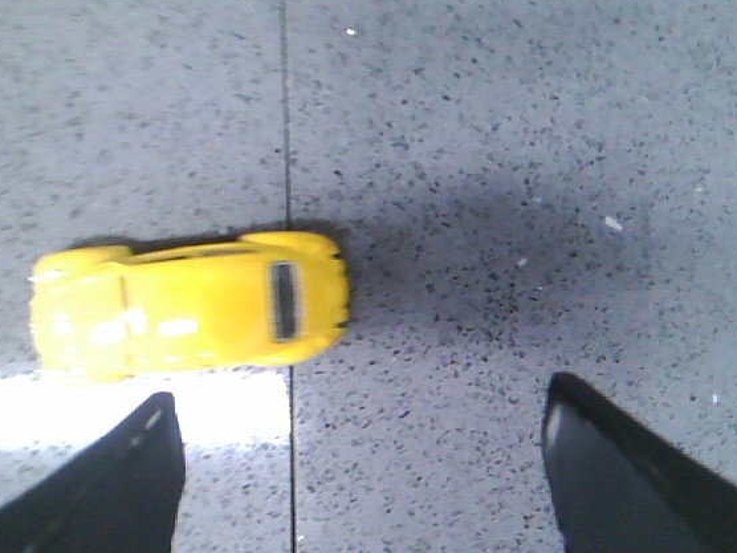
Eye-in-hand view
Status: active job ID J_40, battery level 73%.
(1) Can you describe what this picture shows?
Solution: A yellow object that looks like a toy car rests on a grey speckled surface, with two dark gripper fingers at the bottom of the view.
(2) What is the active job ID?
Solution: J_40
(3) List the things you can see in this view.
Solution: A yellow toy-car-like object, a grey speckled surface with a dark seam, a bright white patch and two dark gripper fingers.
(4) What depth does the camera see pixel (634,389) at in centimeters? Round it.
Solution: 25 centimetres or so.
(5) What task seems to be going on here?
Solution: Possibly reaching to pick something up
